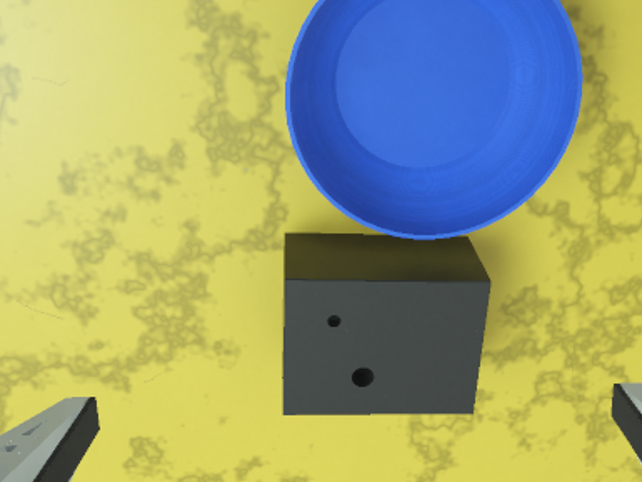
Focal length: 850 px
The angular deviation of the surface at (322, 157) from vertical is 31 degrees.
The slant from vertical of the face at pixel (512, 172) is 32 degrees.
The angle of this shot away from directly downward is 23 degrees.
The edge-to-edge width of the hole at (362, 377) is 9 mm.
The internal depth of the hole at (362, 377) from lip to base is 10 mm.
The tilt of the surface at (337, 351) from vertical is 90 degrees.
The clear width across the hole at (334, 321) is 5 mm.
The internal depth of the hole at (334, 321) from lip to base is 6 mm.
